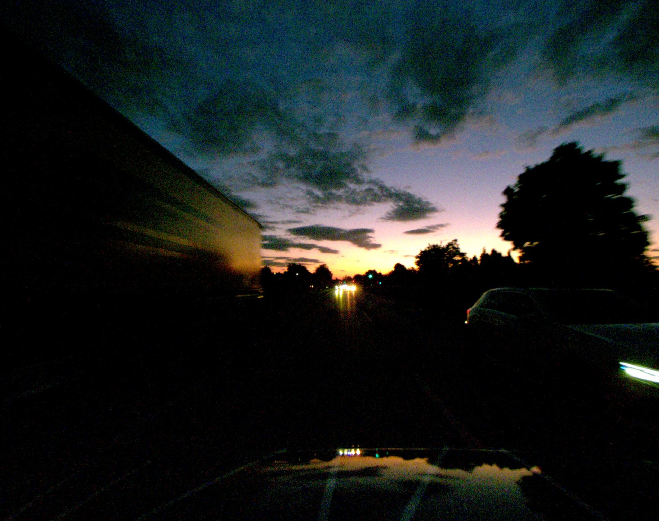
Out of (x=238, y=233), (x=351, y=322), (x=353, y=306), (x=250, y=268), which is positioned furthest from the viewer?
(x=353, y=306)

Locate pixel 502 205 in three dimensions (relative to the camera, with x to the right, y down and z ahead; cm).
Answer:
(1818, -567, 3306)

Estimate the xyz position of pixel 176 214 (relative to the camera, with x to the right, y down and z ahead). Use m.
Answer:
(-2.87, -0.84, 6.13)

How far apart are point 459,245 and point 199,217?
6284 cm

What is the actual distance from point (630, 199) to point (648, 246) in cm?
408

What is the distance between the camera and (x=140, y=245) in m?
5.01

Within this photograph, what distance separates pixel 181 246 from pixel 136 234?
133cm

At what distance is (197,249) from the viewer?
7.00 metres

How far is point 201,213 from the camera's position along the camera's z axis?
23.7ft

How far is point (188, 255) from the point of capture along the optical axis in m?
6.51

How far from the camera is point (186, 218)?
6.52m

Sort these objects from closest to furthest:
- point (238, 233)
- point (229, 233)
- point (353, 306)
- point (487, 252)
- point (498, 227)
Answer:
point (229, 233), point (238, 233), point (353, 306), point (498, 227), point (487, 252)

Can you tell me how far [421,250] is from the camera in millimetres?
72664

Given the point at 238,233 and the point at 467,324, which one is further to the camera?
the point at 238,233

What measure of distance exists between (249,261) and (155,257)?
539 cm

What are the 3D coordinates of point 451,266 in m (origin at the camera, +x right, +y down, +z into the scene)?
(22.46, 1.10, 57.37)

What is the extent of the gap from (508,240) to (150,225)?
35976mm

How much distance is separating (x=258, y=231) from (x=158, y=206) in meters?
6.50

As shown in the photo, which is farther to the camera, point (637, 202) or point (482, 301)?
point (637, 202)

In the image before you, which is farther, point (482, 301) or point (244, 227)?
point (244, 227)

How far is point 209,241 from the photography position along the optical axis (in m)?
7.66

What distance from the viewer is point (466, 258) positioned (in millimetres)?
61807

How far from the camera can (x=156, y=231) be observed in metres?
5.49
